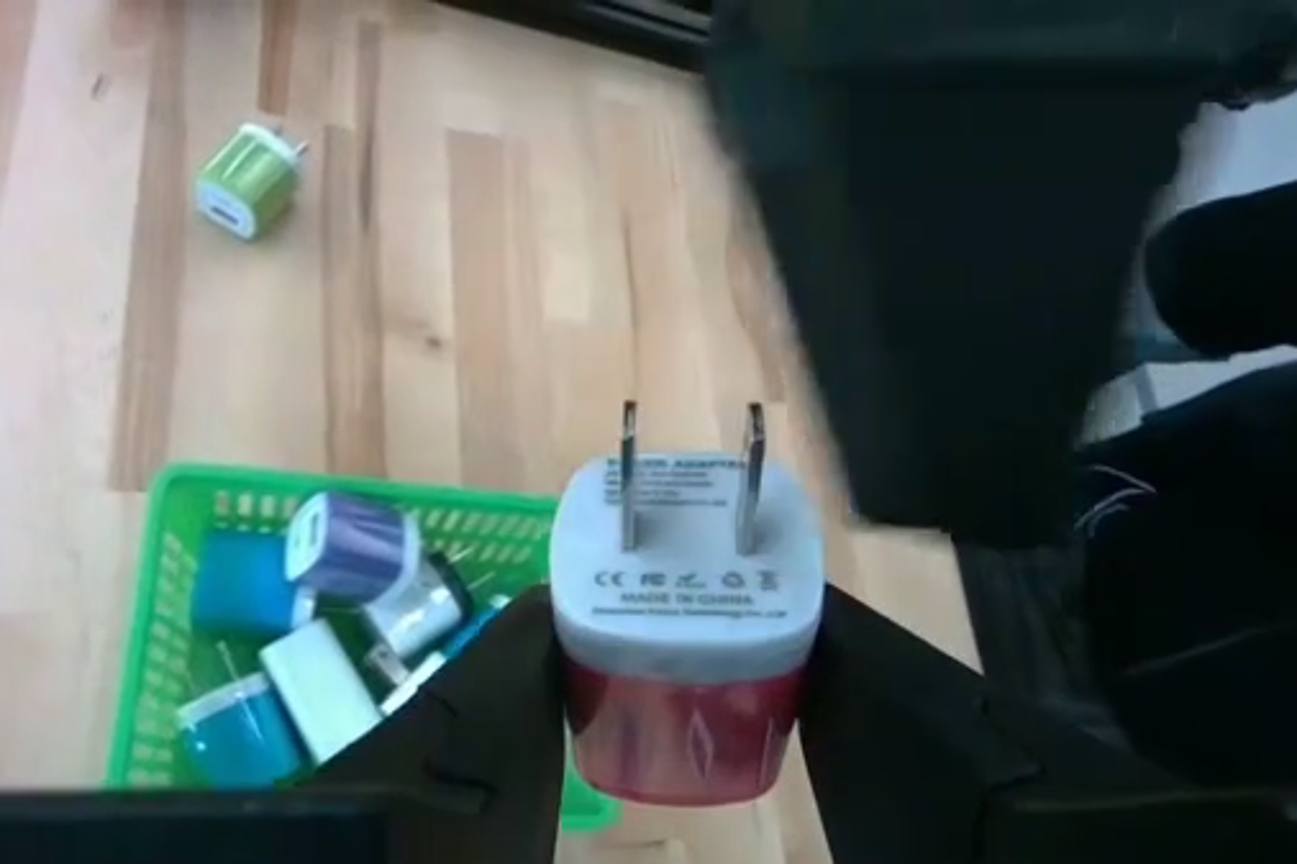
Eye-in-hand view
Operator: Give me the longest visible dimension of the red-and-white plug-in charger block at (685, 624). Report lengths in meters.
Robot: approx. 0.041 m
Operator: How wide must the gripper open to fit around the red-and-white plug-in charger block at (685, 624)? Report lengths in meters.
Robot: approx. 0.027 m
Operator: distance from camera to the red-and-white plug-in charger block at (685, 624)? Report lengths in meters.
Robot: approx. 0.081 m
